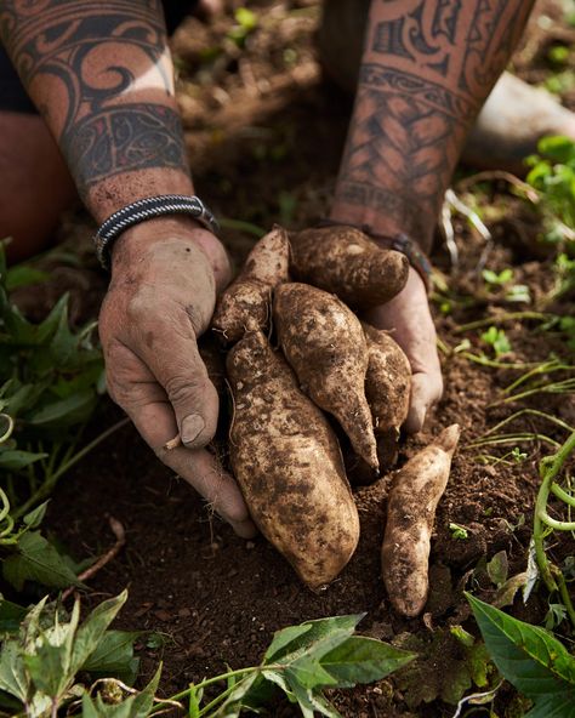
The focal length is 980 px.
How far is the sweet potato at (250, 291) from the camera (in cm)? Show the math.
Edge pixels: (281, 227), (230, 343)
True size ~ 6.7 cm
Size in the image = sqrt((281 - 230)**2 + (343 - 227)**2) = 127 px
Depth = focal length * true size / size in the image = 980 * 6.7 / 127 = 51.7 cm
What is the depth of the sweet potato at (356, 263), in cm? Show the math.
Edge pixels: (289, 235), (400, 292)
True size ~ 6.8 cm
Size in the image = sqrt((400 - 289)**2 + (292 - 235)**2) = 125 px
Depth = focal length * true size / size in the image = 980 * 6.8 / 125 = 53.3 cm
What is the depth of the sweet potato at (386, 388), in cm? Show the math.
Edge pixels: (384, 330), (388, 469)
True size ~ 7.2 cm
Size in the image = sqrt((388 - 384)**2 + (469 - 330)**2) = 139 px
Depth = focal length * true size / size in the image = 980 * 7.2 / 139 = 50.8 cm
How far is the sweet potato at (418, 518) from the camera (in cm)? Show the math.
Edge pixels: (445, 427), (407, 617)
True size ~ 9.5 cm
Size in the image = sqrt((445 - 407)**2 + (617 - 427)**2) = 194 px
Depth = focal length * true size / size in the image = 980 * 9.5 / 194 = 48.0 cm
